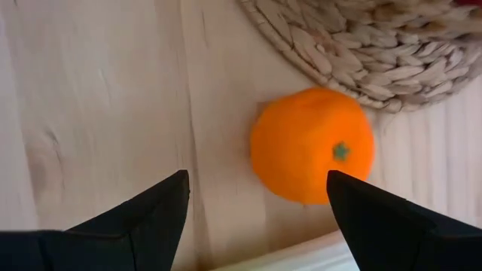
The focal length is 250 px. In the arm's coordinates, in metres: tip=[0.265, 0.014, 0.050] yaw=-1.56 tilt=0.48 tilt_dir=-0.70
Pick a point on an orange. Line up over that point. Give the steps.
Orange: at (312, 135)
Going straight down, the gripper lands at: (226, 163)
Gap right in the image ≈ 0.031 m
Gap up in the image ≈ 0.019 m
Image right, in the arm's axes = (cos(yaw), sin(yaw)) = (cos(-1.56), sin(-1.56)) = (0.011, -1.000)
Image up, in the arm's axes = (-sin(yaw), cos(yaw)) = (1.000, 0.011)
Move = gap right × image right + gap up × image up = 0.031 × (0.011, -1.000) + 0.019 × (1.000, 0.011) = (0.019, -0.031) m
New position = tip + move = (0.265, 0.014) + (0.019, -0.031) = (0.284, -0.017) m
Length of the move = √(0.019² + (-0.031)²) = 0.036 m
Lined up already (within 0.02 m)? 0.036 ≥ 0.02, so no
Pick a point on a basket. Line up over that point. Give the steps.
Basket: at (388, 51)
Going straight down, the gripper lands at: (226, 163)
Gap right in the image ≈ 0.132 m
Gap up in the image ≈ 0.088 m
Image right, in the arm's axes = (cos(yaw), sin(yaw)) = (cos(-1.56), sin(-1.56)) = (0.011, -1.000)
Image up, in the arm's axes = (-sin(yaw), cos(yaw)) = (1.000, 0.011)
Move = gap right × image right + gap up × image up = 0.132 × (0.011, -1.000) + 0.088 × (1.000, 0.011) = (0.089, -0.131) m
New position = tip + move = (0.265, 0.014) + (0.089, -0.131) = (0.354, -0.117) m
Length of the move = √(0.089² + (-0.131)²) = 0.158 m
Lined up already (within 0.02 m)? 0.158 ≥ 0.02, so no
